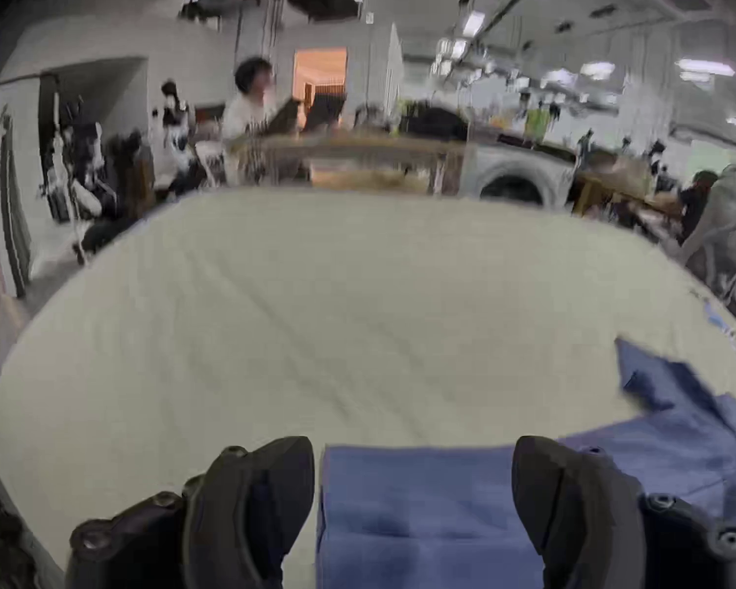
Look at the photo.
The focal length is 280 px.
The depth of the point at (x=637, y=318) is 14 inches.
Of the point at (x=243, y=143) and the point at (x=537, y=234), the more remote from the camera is the point at (x=243, y=143).
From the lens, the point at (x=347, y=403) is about 10 inches away.
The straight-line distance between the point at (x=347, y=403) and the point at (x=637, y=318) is 22 inches.
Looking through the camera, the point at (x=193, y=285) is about 16 inches away.
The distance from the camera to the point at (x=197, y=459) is 8 inches.
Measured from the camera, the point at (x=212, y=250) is 20 inches away.
